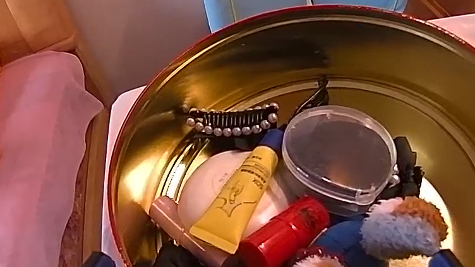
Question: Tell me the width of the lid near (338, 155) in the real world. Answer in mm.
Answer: 77 mm

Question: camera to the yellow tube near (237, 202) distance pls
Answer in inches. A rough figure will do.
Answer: 9 in

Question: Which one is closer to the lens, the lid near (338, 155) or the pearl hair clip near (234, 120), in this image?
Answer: the lid

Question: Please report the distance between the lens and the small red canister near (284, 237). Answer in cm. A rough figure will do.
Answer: 21 cm

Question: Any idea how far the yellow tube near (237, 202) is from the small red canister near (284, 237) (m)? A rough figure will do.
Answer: 0.03 m

